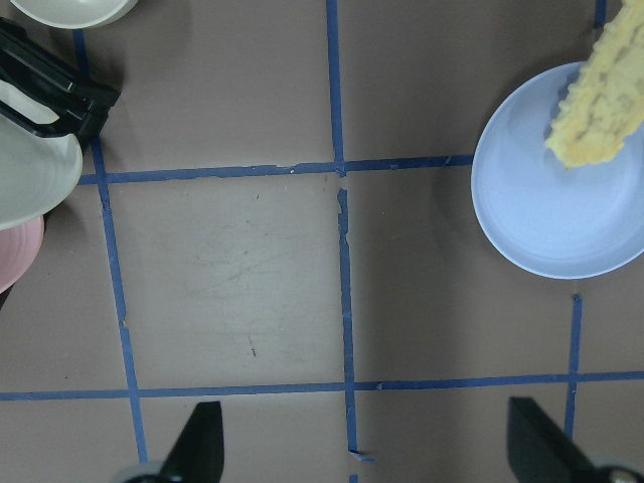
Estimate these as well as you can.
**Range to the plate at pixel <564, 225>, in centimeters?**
46.1

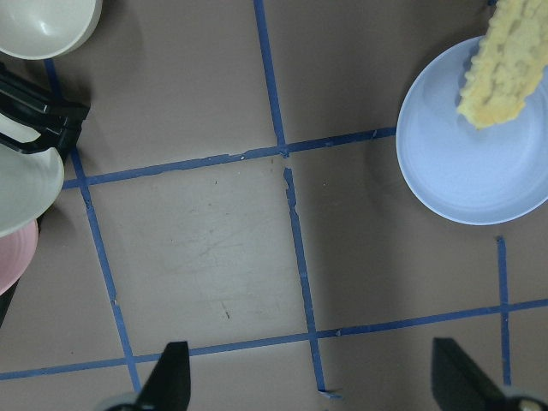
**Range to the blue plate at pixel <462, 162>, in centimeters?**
44.9

